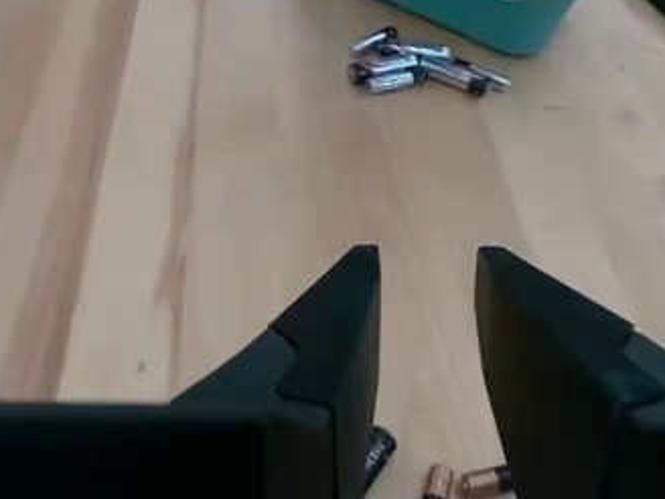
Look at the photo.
Q1. Relative to the gripper, how far over to the left or right is the coppery-brown battery near (483, 483)? Report lengths in millimetres. Leave out the unit. Count right as positive.
A1. 38

Q2. How much farther forward along the gripper's pointing direction is the coppery-brown battery near (483, 483) than the fingertips? Report lengths in millimetres. Leave out the unit.
A2. 113

Q3. How much should the hand move up or down, in its own frame, to line up with the coppery-brown battery near (483, 483)? Report lengths in millimetres. Leave out the unit. Count down as positive.
A3. 171

